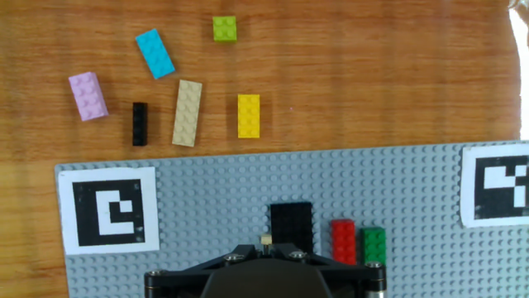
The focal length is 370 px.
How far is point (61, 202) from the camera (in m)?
0.28
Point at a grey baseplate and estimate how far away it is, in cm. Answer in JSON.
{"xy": [388, 187], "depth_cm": 29.4}
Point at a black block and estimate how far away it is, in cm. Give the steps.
Location: (291, 214)
Endpoints: (271, 229), (311, 227)
Size in the image = sqrt((311 - 271)^2 + (229 - 227)^2) = 40 px
Physical size ≈ 3.1 cm
Distance from the camera = focal length * physical size / size in the image = 370 * 3.1 / 40 = 28.7 cm
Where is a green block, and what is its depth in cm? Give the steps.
Location: (225, 24)
Endpoints: (213, 29), (235, 29)
Size in the image = 235 - 213 = 22 px
Physical size ≈ 1.6 cm
Distance from the camera = focal length * physical size / size in the image = 370 * 1.6 / 22 = 26.9 cm
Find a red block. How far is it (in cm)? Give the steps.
Location: (342, 226)
Endpoints: (332, 242), (355, 241)
Size in the image = sqrt((355 - 332)^2 + (242 - 241)^2) = 23 px
Physical size ≈ 1.7 cm
Distance from the camera = focal length * physical size / size in the image = 370 * 1.7 / 23 = 27.3 cm
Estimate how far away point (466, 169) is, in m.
0.29
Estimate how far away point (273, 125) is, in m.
0.28
